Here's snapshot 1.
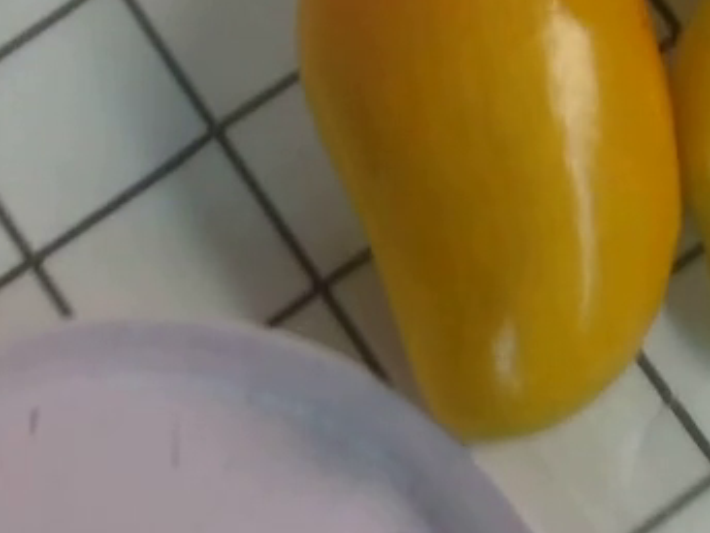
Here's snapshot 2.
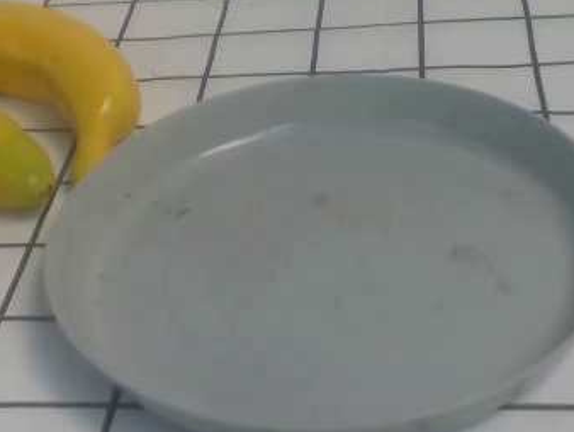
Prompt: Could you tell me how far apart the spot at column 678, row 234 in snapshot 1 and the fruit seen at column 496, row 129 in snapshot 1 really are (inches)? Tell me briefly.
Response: Best guess: 1.9 inches.

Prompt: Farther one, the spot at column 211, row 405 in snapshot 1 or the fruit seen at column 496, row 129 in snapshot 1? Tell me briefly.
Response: The spot at column 211, row 405 in snapshot 1 is further.

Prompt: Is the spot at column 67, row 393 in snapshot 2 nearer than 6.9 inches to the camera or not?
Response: No.

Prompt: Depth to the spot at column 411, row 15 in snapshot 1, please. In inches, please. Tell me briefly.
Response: Roughly 8.9 inches.

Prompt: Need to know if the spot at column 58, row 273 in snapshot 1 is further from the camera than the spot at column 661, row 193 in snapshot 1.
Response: Yes.

